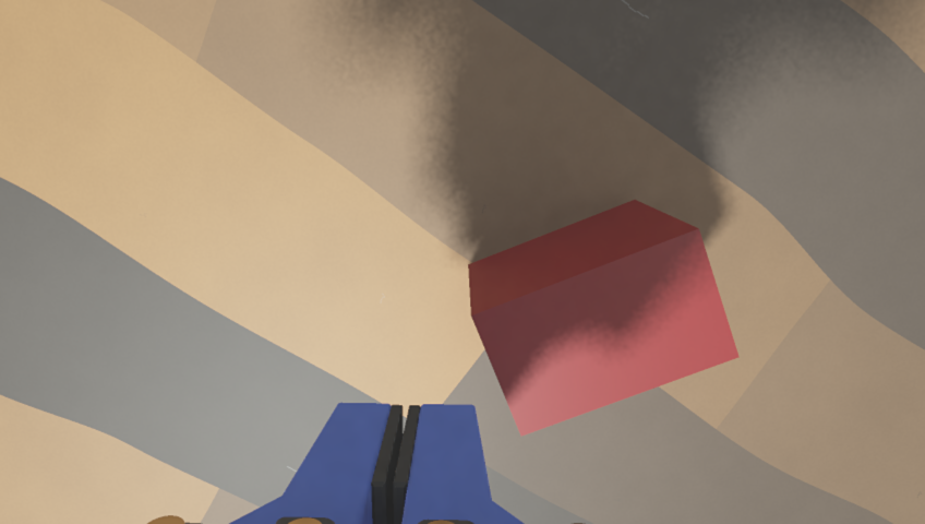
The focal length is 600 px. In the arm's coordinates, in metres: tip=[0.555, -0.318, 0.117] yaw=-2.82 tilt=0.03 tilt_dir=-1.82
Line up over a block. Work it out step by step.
Block: at (598, 313)
Going straight down, the gripper lands at: (427, 333)
Gap right in the image: about 0.035 m
Gap up in the image: about 0.020 m
Image right, in the arm's axes = (cos(yaw), sin(yaw)) = (cos(-2.82), sin(-2.82)) = (-0.949, -0.316)
Image up, in the arm's axes = (-sin(yaw), cos(yaw)) = (0.316, -0.949)
Move = gap right * image right + gap up * image up = 0.035 * (-0.949, -0.316) + 0.020 * (0.316, -0.949) = (-0.027, -0.030) m
New position = tip + move = (0.555, -0.318) + (-0.027, -0.030) = (0.528, -0.348) m
Distance to move = sqrt((-0.027)^2 + (-0.030)^2) = 0.040 m
Lined up to begin with (within 0.02 m)? 0.040 >= 0.02, so no
